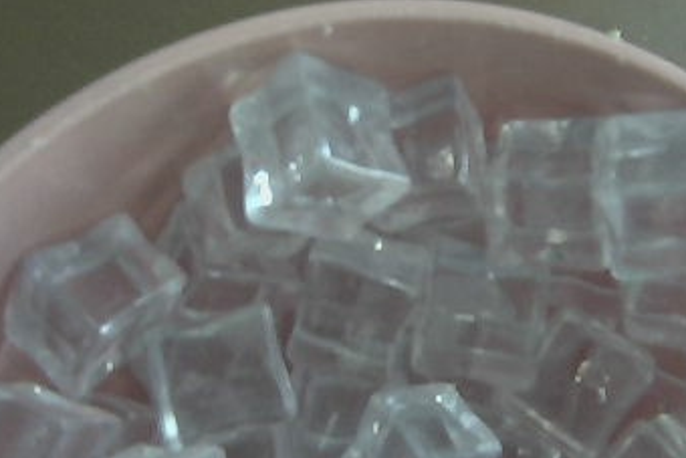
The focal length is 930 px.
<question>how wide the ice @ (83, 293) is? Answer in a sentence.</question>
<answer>I'd put it at 1.2 in.</answer>
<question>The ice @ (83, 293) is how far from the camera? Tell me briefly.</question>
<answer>7.1 in, roughly.</answer>
